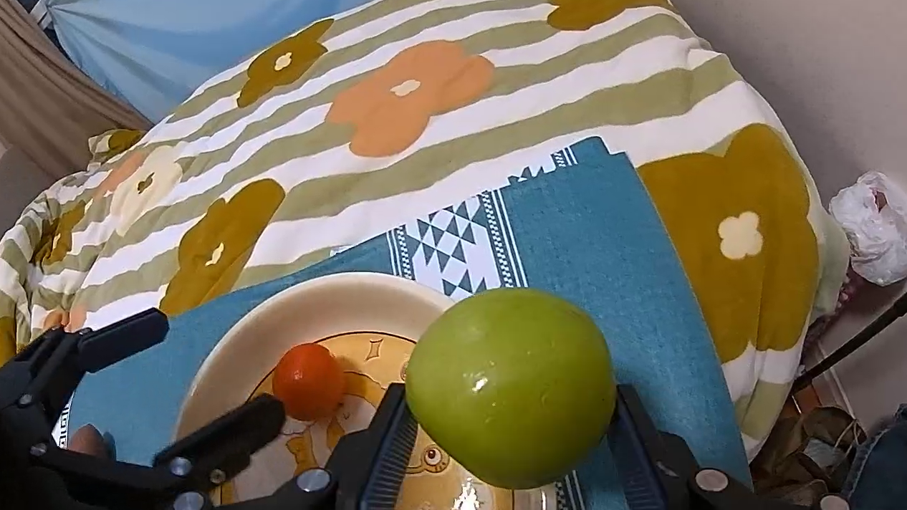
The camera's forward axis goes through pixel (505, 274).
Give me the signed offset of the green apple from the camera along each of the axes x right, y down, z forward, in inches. (0.0, 0.7, 3.5)
